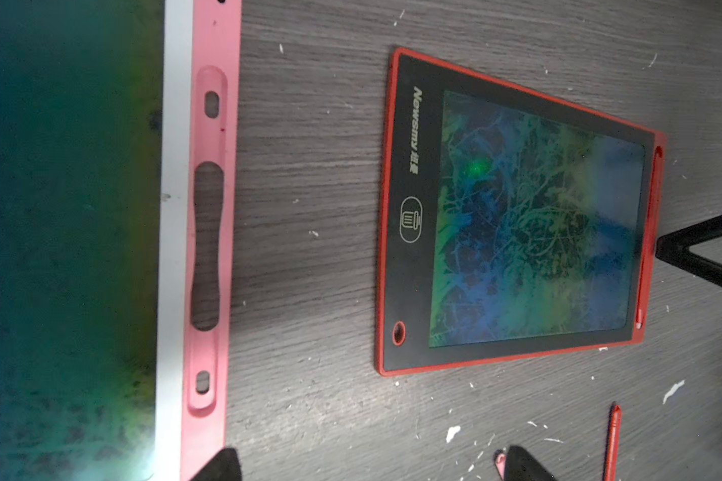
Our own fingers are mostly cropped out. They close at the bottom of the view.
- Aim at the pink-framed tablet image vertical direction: up
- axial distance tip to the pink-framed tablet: 55mm
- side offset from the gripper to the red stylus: 192mm to the right
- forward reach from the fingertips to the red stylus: 122mm
